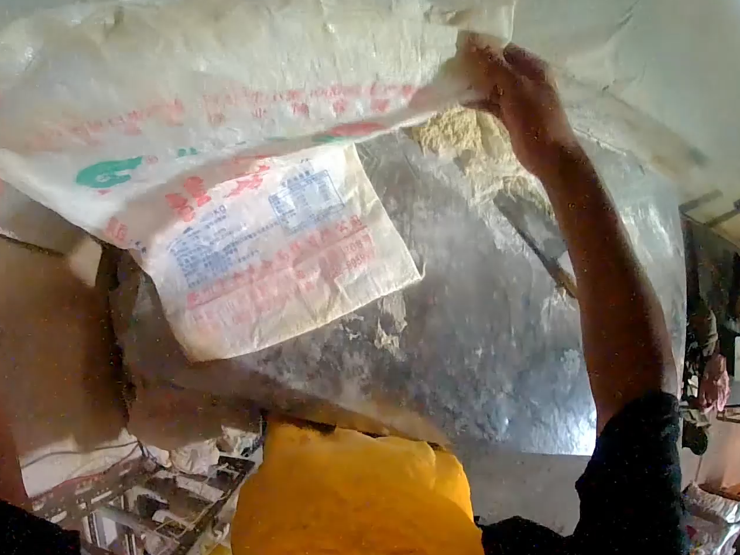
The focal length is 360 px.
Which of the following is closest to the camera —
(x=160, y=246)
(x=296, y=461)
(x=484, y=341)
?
(x=296, y=461)

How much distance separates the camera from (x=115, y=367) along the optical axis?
0.744 m

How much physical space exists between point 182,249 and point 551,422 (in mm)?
806

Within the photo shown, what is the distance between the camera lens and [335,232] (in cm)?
66.3

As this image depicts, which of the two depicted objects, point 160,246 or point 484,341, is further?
point 484,341

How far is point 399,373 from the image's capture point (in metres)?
0.630

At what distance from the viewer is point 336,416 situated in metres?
0.610

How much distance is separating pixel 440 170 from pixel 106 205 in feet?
2.039

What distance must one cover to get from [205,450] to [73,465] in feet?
1.456

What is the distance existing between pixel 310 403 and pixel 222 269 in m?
0.302

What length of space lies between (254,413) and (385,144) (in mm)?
607

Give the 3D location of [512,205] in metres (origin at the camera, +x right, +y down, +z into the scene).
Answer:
(0.310, -0.154, 0.722)

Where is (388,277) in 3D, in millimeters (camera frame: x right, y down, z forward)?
(33, 0, 648)

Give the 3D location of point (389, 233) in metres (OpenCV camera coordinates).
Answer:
(0.036, -0.082, 0.669)

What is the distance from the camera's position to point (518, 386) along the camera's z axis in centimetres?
63.8

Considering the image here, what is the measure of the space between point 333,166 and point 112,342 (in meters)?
0.712

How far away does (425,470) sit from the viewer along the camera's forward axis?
414 mm

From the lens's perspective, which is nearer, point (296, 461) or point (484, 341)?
point (296, 461)

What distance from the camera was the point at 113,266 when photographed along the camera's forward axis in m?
0.758

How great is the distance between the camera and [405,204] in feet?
2.328

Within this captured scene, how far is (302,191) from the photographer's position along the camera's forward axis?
2.189 ft

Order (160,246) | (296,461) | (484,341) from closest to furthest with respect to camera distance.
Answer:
(296,461) < (160,246) < (484,341)
